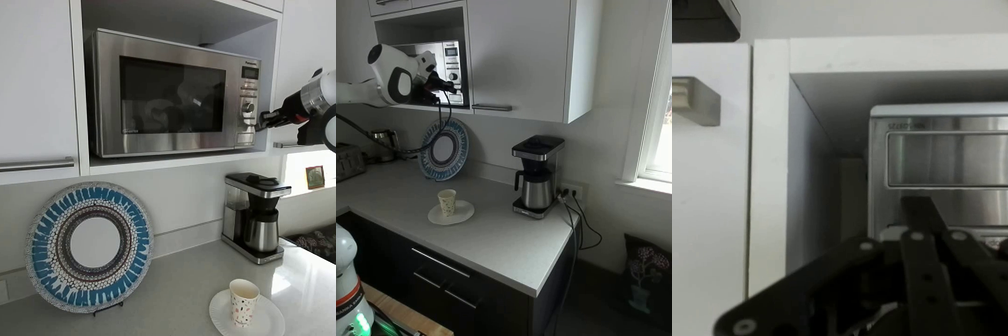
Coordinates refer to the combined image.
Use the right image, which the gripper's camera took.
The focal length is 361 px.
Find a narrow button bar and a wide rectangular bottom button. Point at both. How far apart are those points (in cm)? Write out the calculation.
Narrow button bar: pixel (986, 231), depth ≈ 18.8 cm
Wide rectangular bottom button: pixel (952, 159), depth ≈ 19.1 cm
Offset in the image plane ≈ 4.1 cm
Depth offset = 19.1 − 18.8 = 0.3 cm
Total distance = √(offset in the image plane² + depth offset²) = √(4.1² + 0.3²) = 4.1 cm
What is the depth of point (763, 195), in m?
0.185
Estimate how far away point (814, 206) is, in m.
0.277
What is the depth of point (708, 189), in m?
0.187
